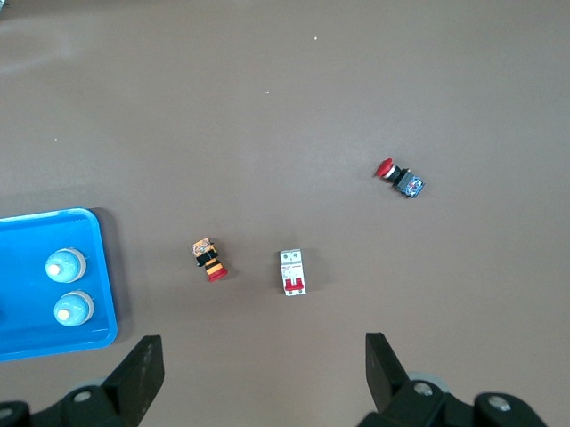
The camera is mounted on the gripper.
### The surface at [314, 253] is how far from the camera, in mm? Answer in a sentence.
The surface at [314, 253] lies at roughly 641 mm from the camera.

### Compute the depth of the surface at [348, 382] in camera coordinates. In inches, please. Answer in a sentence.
Seen from the camera, the surface at [348, 382] lies at a depth of 25.9 in.

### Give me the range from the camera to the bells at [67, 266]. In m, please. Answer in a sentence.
The bells at [67, 266] lies at roughly 0.613 m from the camera.

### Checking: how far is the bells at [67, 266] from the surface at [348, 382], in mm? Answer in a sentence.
The segment joining the bells at [67, 266] and the surface at [348, 382] has a length of 564 mm.

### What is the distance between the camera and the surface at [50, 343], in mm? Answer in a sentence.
The surface at [50, 343] sits 646 mm from the camera.

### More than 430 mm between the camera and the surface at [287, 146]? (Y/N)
Y

